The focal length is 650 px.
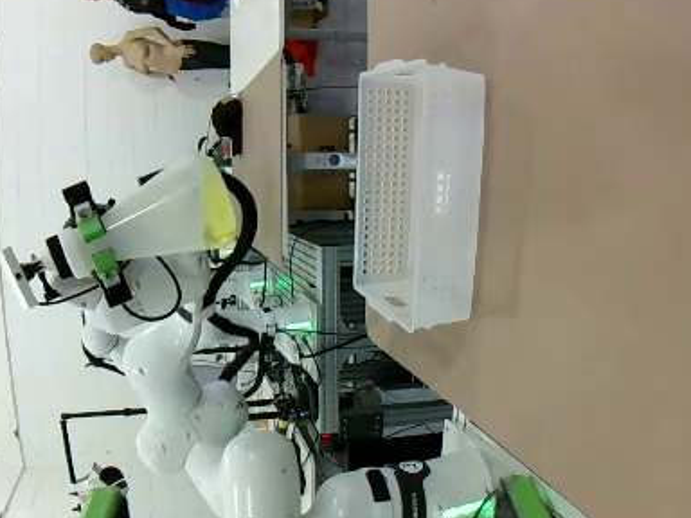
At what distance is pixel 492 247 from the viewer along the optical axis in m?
0.67

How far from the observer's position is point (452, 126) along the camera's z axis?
0.69 metres

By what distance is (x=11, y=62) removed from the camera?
4.37 m

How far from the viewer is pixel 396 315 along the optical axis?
762 mm

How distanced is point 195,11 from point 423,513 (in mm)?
4338

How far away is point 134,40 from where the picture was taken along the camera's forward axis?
4458 mm

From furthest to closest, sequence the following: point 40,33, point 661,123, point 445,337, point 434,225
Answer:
point 40,33 > point 445,337 > point 434,225 > point 661,123

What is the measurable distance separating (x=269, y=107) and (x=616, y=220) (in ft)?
5.12

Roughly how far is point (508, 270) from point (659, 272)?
217 millimetres

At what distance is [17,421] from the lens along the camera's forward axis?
4719 millimetres

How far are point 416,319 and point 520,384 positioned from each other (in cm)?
14.4

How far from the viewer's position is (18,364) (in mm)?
4673

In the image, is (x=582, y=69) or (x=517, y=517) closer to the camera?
(x=517, y=517)

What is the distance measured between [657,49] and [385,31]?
557 mm

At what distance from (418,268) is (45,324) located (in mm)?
4697

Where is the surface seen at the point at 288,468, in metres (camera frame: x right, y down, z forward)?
(-0.075, 0.287, 0.861)

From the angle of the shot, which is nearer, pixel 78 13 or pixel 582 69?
pixel 582 69

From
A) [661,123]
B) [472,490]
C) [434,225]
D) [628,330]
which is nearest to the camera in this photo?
[661,123]

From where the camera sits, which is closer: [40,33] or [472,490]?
[472,490]

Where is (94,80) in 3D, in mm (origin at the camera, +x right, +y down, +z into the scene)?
(-1860, -1394, 4580)

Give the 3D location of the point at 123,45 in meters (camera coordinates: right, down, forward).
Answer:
(-1.590, -1.602, 4.451)

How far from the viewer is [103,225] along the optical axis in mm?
614

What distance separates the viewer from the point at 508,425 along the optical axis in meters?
0.64
